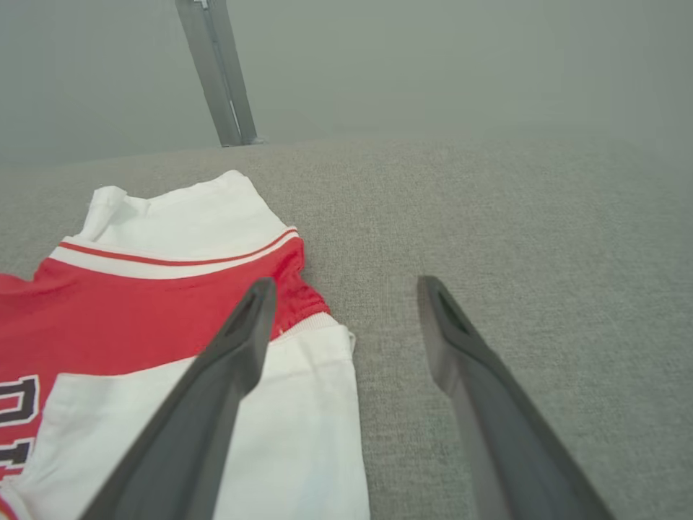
The point at (500, 176) farther than the point at (320, 363) by, in millimetres?
119 millimeters
Which is further off, the point at (23, 495) or the point at (433, 96)?
the point at (433, 96)
Which lies at a shorter distance from the camera: the point at (354, 223) or the point at (127, 144)?
the point at (354, 223)
